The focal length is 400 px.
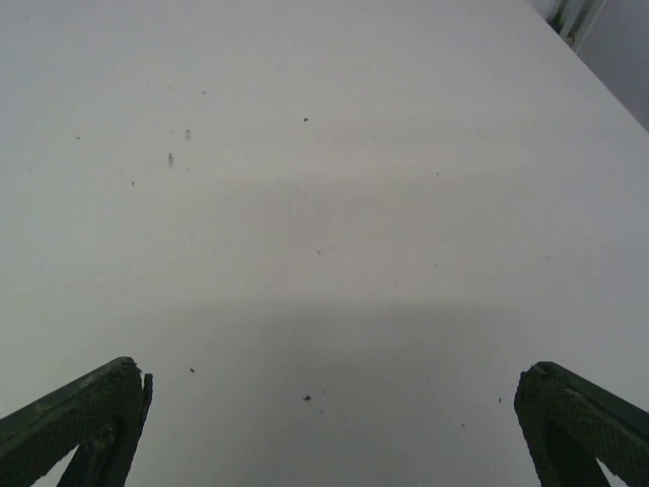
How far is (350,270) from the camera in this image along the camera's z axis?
0.607 feet

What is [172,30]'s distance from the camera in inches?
12.75

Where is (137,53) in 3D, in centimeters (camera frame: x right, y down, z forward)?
(-14.4, -14.7, 30.0)

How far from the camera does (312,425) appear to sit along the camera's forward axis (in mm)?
143

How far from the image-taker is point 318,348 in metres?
0.161

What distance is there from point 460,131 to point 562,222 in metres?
0.085

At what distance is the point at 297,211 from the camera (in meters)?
0.207

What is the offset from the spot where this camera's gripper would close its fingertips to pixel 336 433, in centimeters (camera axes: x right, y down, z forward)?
(0.3, 3.5, 4.6)

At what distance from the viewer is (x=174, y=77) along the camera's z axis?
0.923ft

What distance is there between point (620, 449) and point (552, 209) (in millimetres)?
179

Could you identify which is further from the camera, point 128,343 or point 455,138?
point 455,138

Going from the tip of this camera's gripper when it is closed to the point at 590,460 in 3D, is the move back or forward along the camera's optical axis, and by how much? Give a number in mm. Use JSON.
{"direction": "back", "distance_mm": 17}

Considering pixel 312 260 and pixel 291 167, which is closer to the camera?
pixel 312 260

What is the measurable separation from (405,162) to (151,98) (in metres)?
0.174

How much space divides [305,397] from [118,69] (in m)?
0.271

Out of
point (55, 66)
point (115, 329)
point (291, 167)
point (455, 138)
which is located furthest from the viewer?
point (55, 66)

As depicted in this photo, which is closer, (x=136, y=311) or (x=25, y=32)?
(x=136, y=311)

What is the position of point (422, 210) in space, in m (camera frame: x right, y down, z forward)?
(0.051, -0.018, 0.211)

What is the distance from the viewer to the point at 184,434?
139mm

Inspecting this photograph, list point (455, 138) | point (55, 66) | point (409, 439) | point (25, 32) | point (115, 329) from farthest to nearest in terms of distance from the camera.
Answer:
1. point (25, 32)
2. point (55, 66)
3. point (455, 138)
4. point (115, 329)
5. point (409, 439)

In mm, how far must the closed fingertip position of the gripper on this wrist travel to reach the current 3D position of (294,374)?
62

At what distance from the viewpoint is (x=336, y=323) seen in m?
0.168

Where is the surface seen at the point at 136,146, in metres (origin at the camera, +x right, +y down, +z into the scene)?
(-0.113, -0.058, 0.234)

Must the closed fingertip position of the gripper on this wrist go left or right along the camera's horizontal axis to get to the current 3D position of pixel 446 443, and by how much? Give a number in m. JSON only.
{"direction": "right", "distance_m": 0.043}

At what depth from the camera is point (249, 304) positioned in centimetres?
17.2

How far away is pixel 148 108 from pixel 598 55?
38.1 cm

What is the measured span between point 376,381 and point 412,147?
147 mm
